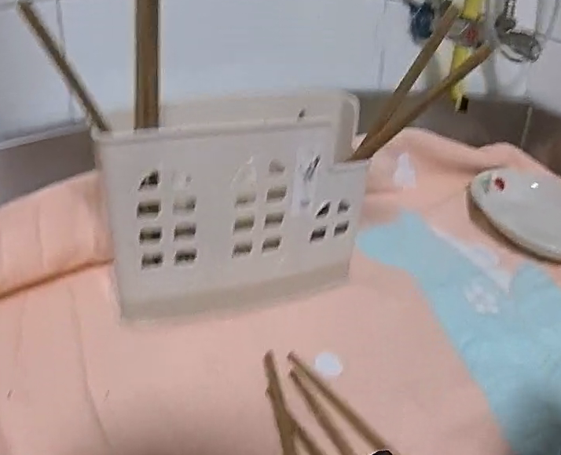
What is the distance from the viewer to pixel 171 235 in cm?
30.1

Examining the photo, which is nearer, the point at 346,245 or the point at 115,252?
the point at 115,252

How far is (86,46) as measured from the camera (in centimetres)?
35.1

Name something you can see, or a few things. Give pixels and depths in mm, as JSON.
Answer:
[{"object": "small white plate", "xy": [540, 212], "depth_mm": 554}, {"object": "cream utensil holder", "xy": [229, 212], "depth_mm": 310}]

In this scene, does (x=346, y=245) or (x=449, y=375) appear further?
(x=346, y=245)

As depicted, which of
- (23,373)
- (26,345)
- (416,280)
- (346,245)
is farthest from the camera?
(416,280)

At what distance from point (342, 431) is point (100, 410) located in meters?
0.145

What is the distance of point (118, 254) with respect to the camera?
297 millimetres

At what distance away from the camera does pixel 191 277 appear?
32.3 centimetres

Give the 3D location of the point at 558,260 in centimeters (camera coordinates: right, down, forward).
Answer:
(31.1, 2.0, 47.4)

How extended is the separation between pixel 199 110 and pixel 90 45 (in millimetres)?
115

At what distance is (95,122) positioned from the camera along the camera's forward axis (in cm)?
26.2

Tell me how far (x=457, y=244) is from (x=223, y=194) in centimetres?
28.8

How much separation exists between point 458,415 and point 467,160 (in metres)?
0.372

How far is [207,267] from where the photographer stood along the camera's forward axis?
0.324 metres

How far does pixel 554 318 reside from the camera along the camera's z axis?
389mm

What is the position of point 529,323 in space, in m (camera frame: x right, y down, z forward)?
(0.222, 0.071, 0.379)

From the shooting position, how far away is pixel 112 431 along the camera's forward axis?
0.795ft
